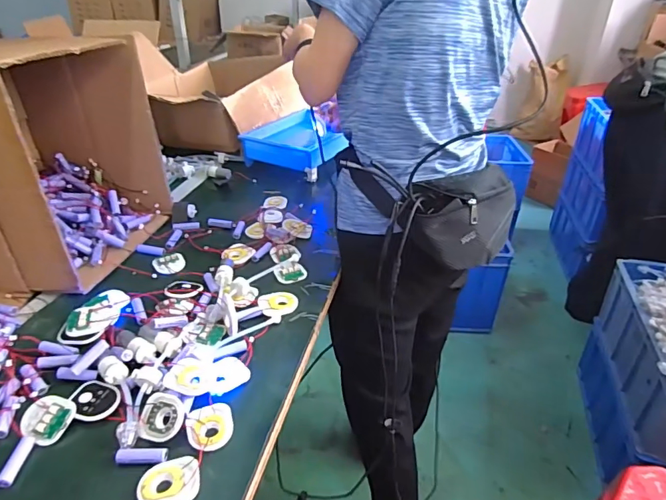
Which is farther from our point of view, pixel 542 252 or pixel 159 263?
pixel 542 252

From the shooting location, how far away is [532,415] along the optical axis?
4.534ft

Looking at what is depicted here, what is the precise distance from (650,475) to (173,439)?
75.7 centimetres

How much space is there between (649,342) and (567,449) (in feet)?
1.333

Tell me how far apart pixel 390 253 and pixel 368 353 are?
211 millimetres

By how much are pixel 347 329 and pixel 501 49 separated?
0.513m

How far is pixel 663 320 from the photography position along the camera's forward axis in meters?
1.045

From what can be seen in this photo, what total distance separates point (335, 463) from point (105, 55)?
3.600 ft

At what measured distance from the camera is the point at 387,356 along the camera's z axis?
2.663 feet

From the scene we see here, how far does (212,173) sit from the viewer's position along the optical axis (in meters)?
1.089

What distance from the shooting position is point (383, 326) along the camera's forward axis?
2.620 feet

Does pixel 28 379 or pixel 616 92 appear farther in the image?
pixel 616 92

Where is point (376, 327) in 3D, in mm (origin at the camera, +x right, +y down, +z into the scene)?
(76, 135, 792)

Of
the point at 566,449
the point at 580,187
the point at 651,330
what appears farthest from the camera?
the point at 580,187

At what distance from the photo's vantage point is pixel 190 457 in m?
0.477

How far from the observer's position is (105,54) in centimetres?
78.4

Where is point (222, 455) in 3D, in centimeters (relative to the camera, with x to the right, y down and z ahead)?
(-11.6, 21.6, 48.0)

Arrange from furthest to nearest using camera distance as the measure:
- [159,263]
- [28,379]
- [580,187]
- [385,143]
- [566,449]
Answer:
[580,187], [566,449], [159,263], [385,143], [28,379]

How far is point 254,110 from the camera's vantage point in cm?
120.3

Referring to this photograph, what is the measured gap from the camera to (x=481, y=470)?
3.935 feet

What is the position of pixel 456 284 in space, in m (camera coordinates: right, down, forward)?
(0.244, 0.069, 0.903)

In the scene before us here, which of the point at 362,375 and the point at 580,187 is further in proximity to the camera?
the point at 580,187

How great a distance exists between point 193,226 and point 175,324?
0.931ft
